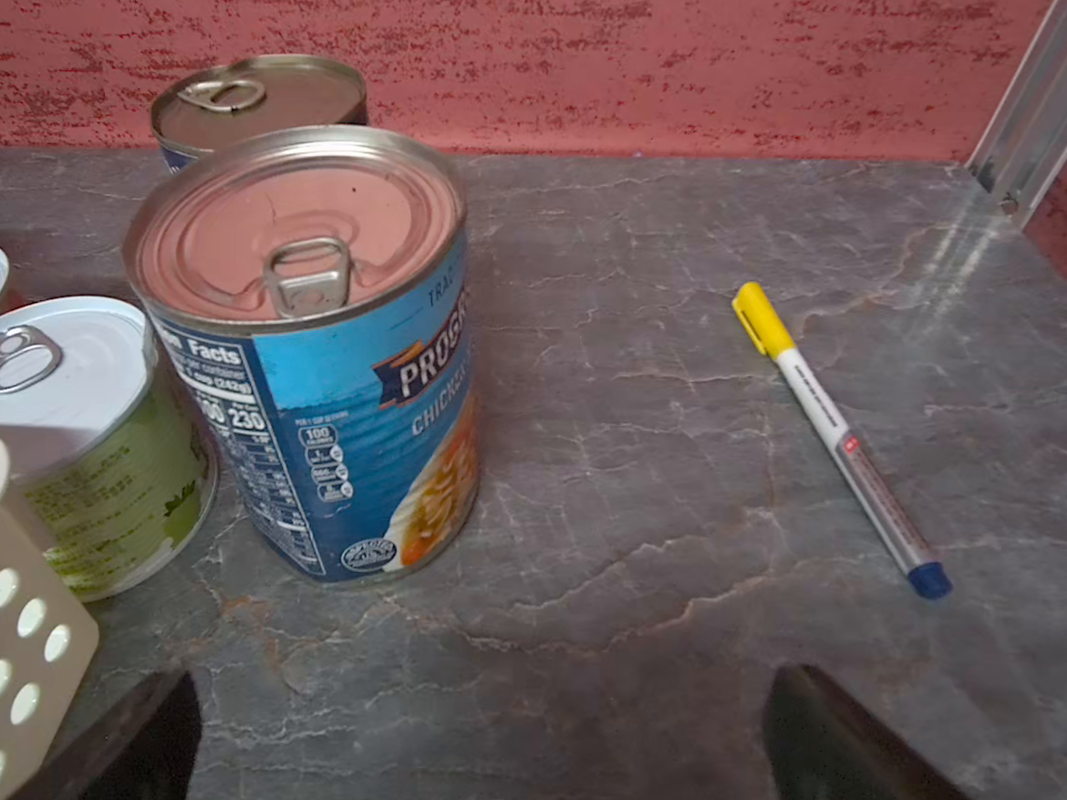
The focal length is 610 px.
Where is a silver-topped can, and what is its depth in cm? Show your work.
Location: (243, 99)
Endpoints: (152, 129), (362, 76)
Span in the image = sqrt((362 - 152)^2 + (129 - 76)^2) = 217 px
Real span ≈ 7.5 cm
Depth = focal length * real span / span in the image = 610 * 7.5 / 217 = 21.1 cm
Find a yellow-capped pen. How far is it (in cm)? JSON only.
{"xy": [753, 308], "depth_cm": 28.1}
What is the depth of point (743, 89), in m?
0.406
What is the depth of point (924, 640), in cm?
18.9
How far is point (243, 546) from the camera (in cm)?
22.0
